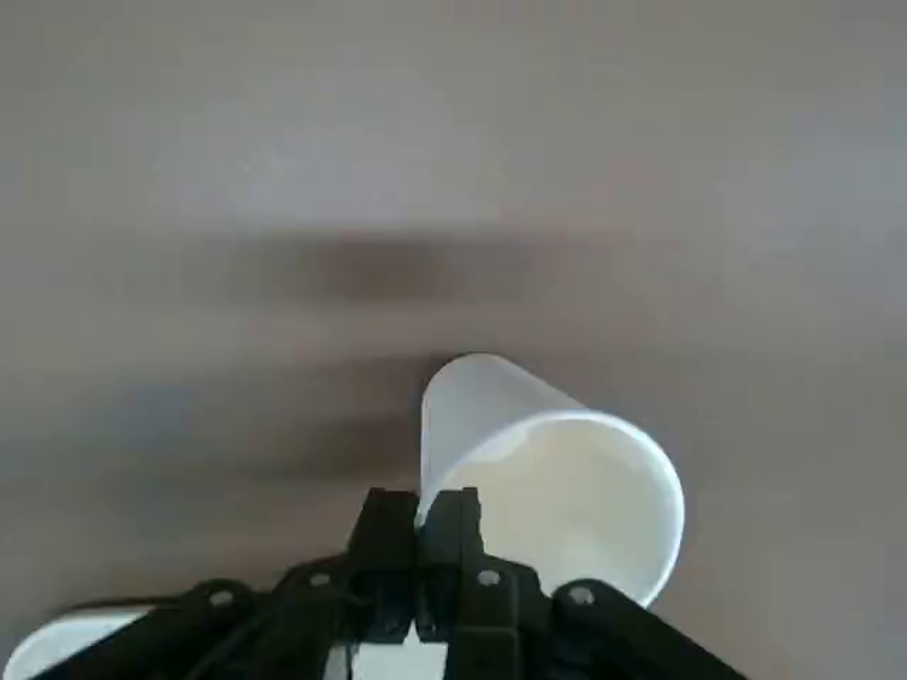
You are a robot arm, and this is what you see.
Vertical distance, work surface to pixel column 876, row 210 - 0.0 cm
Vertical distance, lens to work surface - 24.7 cm
